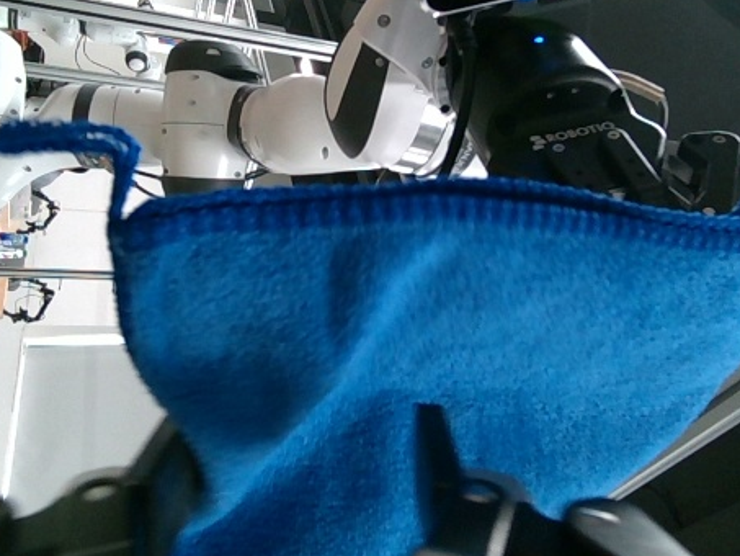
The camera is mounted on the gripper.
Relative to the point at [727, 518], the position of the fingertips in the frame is higher.
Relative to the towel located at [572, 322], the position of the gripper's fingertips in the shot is lower.
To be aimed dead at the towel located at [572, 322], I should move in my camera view up.
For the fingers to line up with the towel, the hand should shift 0.060 metres to the right.
